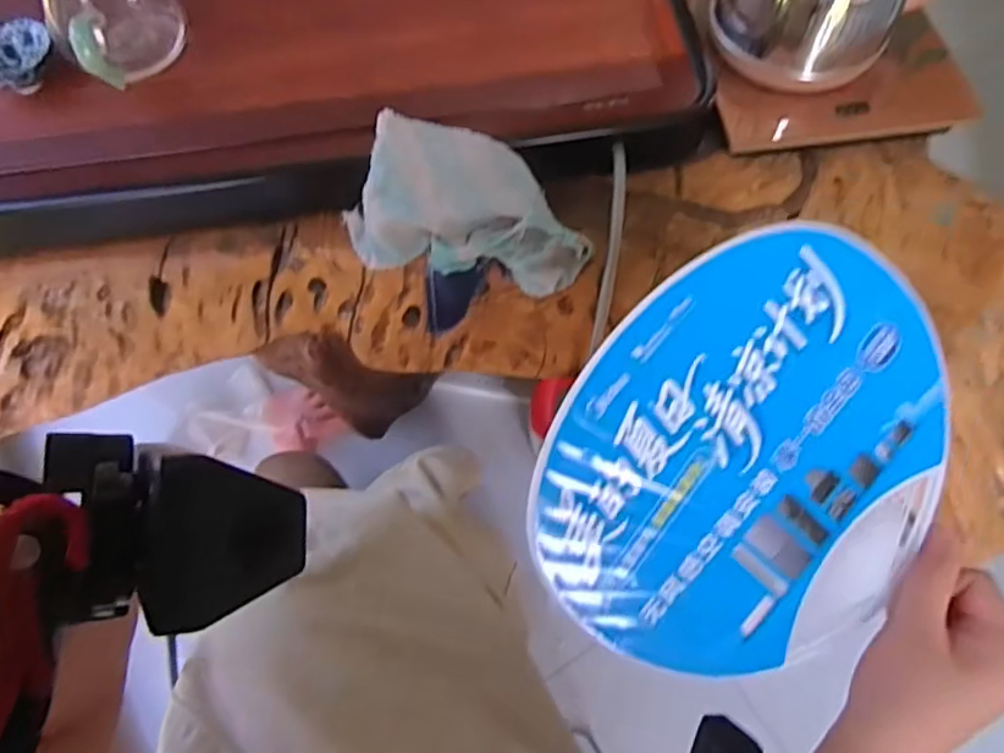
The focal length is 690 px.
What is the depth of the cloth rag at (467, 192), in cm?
49.1
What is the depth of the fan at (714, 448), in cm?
34.1
